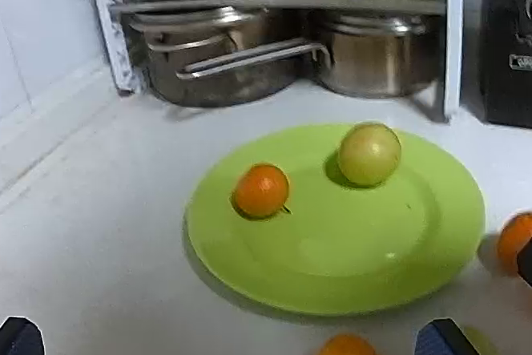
1. Cropping in from just one edge, from which edge, bottom or top, would the black knife block @ (528,44) survive longer than the pale green apple?
bottom
2. To set a sponge in the same half of the image as the black knife block @ (528,44), should the robot put it in the left or right half?
right
3. If the image were mistakenly rotated 180 degrees, which side of centre would the black knife block @ (528,44) land on, left or right?
left
4. With image rows numbered from the top starting at zero, is the row number of the black knife block @ (528,44) larger than that of the pale green apple?
no
5. Would the pale green apple survive a crop that discards the left half of the image?
yes
